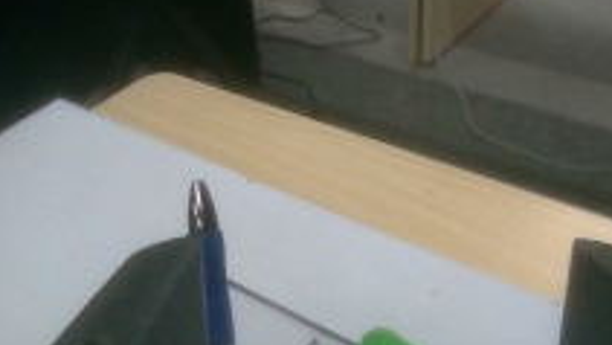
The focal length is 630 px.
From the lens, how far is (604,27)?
6.269 feet

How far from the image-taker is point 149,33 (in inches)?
49.43

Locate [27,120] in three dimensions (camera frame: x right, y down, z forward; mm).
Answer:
(-208, -38, 485)

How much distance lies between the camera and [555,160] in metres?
1.453

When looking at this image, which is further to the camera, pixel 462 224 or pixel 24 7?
pixel 24 7

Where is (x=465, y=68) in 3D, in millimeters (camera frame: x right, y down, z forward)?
(450, -289, 1796)

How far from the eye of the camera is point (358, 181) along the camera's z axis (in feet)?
1.412

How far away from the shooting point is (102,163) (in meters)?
0.435

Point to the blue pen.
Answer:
(213, 297)

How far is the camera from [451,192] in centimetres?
41.3

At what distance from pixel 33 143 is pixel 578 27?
1.829 m

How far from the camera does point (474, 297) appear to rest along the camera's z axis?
31.7 cm

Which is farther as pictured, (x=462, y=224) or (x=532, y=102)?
(x=532, y=102)

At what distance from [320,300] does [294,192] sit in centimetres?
11.6

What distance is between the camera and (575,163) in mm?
1441

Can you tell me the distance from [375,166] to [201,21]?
3.199ft

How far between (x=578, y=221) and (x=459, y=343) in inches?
5.42

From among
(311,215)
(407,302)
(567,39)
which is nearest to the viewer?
(407,302)
